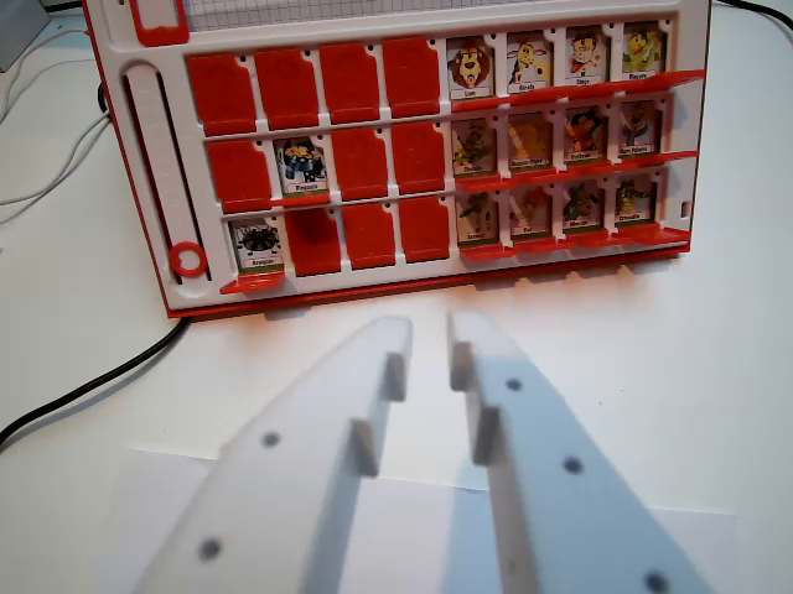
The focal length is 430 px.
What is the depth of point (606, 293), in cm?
25.7
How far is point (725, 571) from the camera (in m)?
0.189
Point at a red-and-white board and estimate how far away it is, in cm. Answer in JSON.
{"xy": [149, 186], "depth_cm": 22.1}
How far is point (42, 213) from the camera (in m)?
0.293
